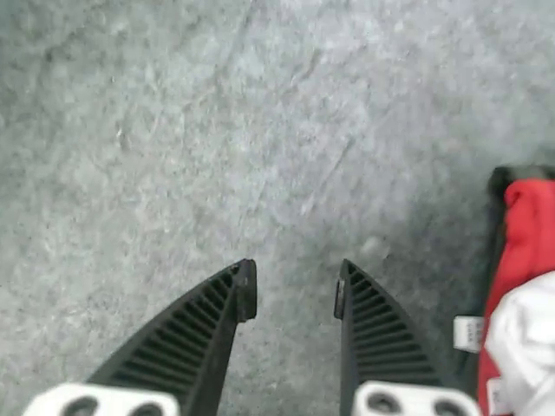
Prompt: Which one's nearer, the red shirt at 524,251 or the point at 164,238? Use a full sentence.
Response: Of the red shirt at 524,251 and the point at 164,238, the one in front from the camera's view is the red shirt at 524,251.

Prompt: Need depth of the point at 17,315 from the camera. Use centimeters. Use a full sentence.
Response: The z-distance from the camera to the point at 17,315 is 17.0 cm.

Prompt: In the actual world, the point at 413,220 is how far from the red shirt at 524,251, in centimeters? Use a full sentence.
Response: From the point at 413,220 to the red shirt at 524,251 it is 5.1 cm.

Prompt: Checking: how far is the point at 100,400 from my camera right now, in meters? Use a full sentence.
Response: The camera sees the point at 100,400 at a depth of 0.070 m.

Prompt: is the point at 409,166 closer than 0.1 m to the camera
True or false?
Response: False

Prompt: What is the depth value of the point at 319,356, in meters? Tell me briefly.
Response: The point at 319,356 is at a depth of 0.183 m.

